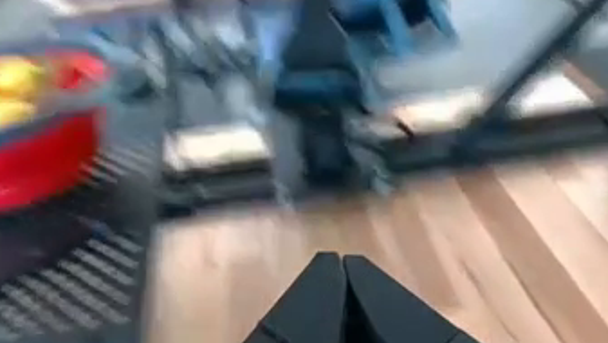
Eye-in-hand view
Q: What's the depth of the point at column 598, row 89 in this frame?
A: 77.1 centimetres
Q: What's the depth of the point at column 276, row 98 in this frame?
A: 61.6 centimetres
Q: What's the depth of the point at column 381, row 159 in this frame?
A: 67.1 centimetres
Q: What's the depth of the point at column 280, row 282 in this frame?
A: 54.5 centimetres
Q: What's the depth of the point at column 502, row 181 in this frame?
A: 64.7 centimetres
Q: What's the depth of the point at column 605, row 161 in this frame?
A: 65.6 centimetres
